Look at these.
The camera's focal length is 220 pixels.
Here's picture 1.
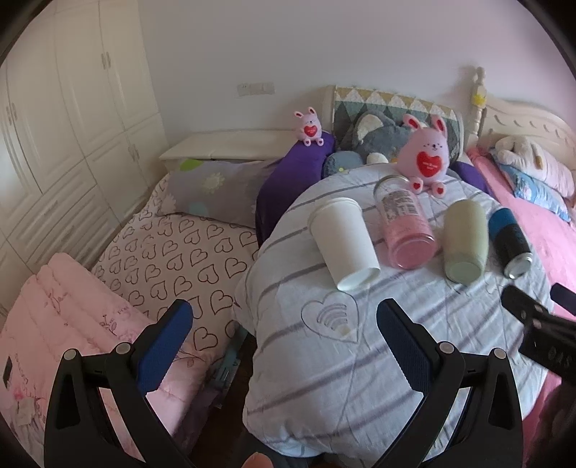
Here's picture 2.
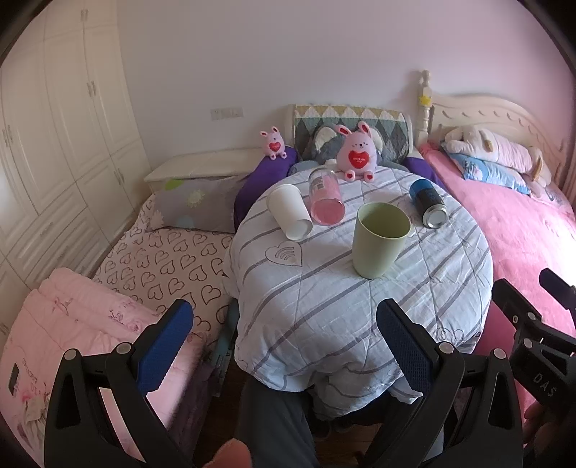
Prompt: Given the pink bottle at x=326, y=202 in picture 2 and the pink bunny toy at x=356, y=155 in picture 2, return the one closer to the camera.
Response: The pink bottle.

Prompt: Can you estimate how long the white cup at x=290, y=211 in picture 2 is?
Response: 4.4 in.

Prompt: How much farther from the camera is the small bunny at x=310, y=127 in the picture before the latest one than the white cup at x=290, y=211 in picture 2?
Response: 17.8 in.

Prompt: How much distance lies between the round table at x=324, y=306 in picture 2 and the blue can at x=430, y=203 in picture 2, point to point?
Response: 11.8 in.

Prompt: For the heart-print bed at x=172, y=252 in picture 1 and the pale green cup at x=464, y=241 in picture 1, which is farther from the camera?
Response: The heart-print bed.

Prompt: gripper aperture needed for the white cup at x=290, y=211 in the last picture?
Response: 2.4 in.

